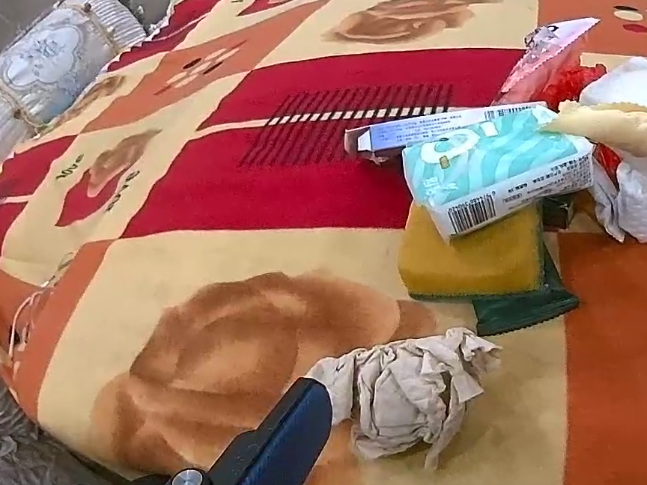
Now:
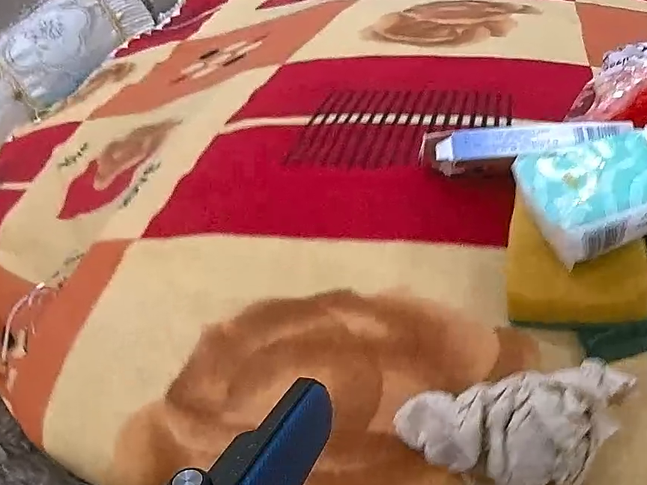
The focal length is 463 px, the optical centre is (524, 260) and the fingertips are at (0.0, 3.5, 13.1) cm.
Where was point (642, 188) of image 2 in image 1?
[510, 163]
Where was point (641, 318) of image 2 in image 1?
[523, 289]
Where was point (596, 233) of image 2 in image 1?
[461, 209]
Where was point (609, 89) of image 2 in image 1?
[523, 71]
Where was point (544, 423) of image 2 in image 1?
[399, 383]
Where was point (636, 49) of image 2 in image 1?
[548, 29]
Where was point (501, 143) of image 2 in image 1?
[414, 131]
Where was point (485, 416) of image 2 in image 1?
[355, 377]
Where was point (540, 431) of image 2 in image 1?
[397, 391]
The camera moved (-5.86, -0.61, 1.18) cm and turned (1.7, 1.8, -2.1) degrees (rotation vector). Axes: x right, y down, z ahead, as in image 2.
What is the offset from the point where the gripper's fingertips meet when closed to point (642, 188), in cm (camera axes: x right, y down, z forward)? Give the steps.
Match in image 1: (510, 163)
Lens distortion: small
With the camera's turn undone = (510, 163) rotated by (-1.7, -1.8, 2.1) degrees = (499, 176)
Shift in x = 499 - 642 = -143 px
Pixels from centre = 499 - 524 = -25 px
Depth = (focal length * move right - pixels from centre * move ahead) / shift = (463 * (-5.86) - (-25) * 1.18) / (-143) = (-2713.18 - (-29.5)) / (-143) = -2683.68 / (-143) = 18.8 cm
Right of the camera: about 4.9 cm
Down from the camera: about -3.0 cm
From the fingertips = (right, down, depth) - fingertips = (4.9, -3.0, 18.8) - (0.0, 3.5, 13.1) = (4.9, -6.5, 5.7) cm
Between the fingers? no
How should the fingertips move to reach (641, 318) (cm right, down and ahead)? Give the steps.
Match in image 1: (523, 289)
Lens distortion: small
With the camera's turn undone = (523, 289) rotated by (-1.7, -1.8, 2.1) degrees = (507, 303)
Shift in x = 507 - 641 = -134 px
Pixels from centre = 507 - 524 = -17 px
Depth = (focal length * move right - pixels from centre * move ahead) / shift = (463 * (-5.86) - (-17) * 1.18) / (-134) = (-2713.18 - (-20.06)) / (-134) = -2693.12 / (-134) = 20.1 cm
Right of the camera = (x - centre x) * depth / focal length = (641 - 524) * 20.1 / 463 = 5.1 cm
Down from the camera = (y - centre y) * depth / focal length = (318 - 260) * 20.1 / 463 = 2.5 cm
From the fingertips = (right, down, depth) - fingertips = (5.1, 2.5, 20.1) - (0.0, 3.5, 13.1) = (5.1, -1.0, 7.0) cm
Between the fingers? no
